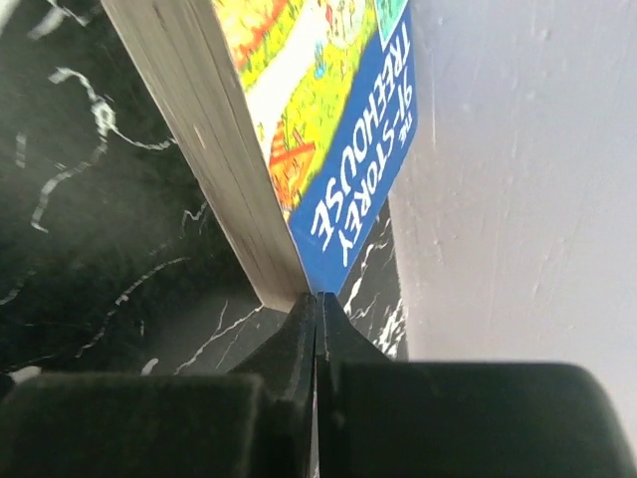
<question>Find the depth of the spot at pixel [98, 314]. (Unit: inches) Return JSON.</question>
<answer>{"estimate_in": 4.0}</answer>
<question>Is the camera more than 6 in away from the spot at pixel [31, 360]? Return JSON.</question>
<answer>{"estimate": false}</answer>
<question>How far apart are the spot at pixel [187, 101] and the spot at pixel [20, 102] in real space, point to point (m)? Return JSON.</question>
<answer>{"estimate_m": 0.034}</answer>
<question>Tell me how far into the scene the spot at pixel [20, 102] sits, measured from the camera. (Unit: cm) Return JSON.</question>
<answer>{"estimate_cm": 7.9}</answer>
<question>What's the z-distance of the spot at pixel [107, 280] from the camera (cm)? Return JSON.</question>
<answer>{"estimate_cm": 10.3}</answer>
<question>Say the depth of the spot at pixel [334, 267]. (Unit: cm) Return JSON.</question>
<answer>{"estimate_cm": 15.6}</answer>
